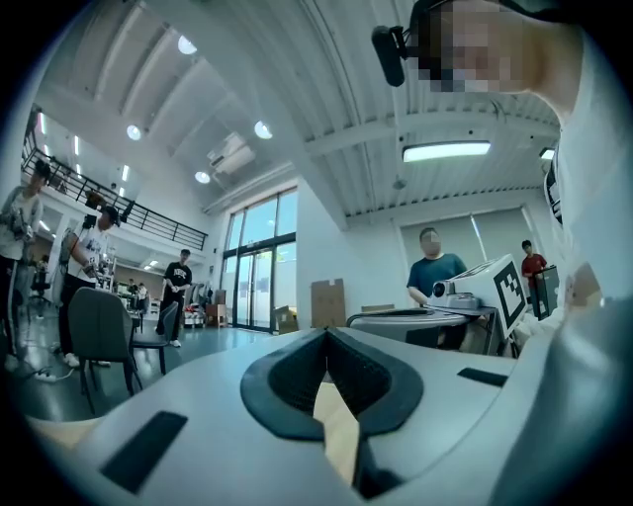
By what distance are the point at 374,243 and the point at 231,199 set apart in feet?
17.91

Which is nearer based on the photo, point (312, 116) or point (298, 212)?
point (312, 116)

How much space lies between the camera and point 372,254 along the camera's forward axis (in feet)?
9.68

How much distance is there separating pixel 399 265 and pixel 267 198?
15.191 ft

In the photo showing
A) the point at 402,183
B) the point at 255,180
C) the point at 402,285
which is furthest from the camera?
the point at 255,180

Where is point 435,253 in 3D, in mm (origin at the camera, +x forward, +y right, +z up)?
(1111, 986, 0)

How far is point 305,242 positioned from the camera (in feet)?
11.73

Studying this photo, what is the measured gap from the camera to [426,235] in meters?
1.15

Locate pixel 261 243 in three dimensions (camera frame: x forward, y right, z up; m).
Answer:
(4.356, -1.811, 0.299)

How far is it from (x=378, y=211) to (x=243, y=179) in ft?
16.11

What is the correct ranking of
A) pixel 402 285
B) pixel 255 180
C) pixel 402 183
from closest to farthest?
pixel 402 183, pixel 402 285, pixel 255 180

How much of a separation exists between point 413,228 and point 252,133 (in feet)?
16.33

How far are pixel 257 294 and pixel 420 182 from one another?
4.67 m

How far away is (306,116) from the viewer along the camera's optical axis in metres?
1.28

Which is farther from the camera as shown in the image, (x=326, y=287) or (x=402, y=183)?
(x=326, y=287)

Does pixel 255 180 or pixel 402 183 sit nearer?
pixel 402 183

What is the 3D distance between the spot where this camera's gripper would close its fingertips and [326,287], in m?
2.89

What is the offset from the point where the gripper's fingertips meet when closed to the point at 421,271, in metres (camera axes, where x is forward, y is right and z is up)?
(1.037, 0.857, -0.101)

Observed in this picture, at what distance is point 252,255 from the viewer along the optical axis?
444.3cm

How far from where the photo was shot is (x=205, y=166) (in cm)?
421.8

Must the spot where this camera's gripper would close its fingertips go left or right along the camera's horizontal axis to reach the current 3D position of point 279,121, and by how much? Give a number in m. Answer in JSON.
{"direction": "left", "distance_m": 0.417}

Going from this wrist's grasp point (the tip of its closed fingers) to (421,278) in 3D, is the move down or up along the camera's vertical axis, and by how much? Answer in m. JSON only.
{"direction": "down", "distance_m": 0.159}

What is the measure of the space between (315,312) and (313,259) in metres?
1.18

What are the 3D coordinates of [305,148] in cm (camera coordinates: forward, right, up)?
(153.2, -18.9, 122.3)

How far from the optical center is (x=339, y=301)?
8.987 ft

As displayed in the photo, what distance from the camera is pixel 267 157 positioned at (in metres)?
4.28

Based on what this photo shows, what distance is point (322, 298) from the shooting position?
9.413 ft
